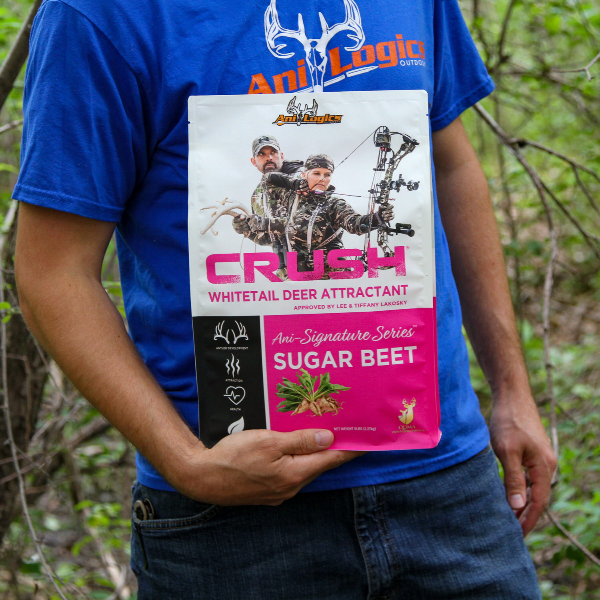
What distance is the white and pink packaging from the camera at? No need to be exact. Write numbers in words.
thirty-seven inches
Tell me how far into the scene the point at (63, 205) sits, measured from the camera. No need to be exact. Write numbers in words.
thirty-six inches
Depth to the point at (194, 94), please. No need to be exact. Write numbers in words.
thirty-seven inches
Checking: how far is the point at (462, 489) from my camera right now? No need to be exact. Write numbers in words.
forty-two inches
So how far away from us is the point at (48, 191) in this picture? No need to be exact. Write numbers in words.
thirty-six inches
